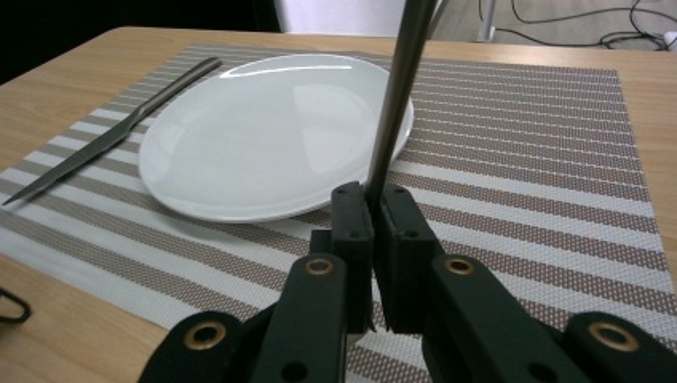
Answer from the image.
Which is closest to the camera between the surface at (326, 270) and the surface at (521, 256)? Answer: The surface at (326, 270)
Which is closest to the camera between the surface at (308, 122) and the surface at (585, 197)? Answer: The surface at (585, 197)
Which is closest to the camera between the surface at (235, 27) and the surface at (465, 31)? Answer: The surface at (235, 27)
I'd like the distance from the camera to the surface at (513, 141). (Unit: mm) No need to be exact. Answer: 234mm
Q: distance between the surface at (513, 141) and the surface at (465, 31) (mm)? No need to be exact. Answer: 1815mm
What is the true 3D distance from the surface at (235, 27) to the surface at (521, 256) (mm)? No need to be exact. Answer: 1427mm
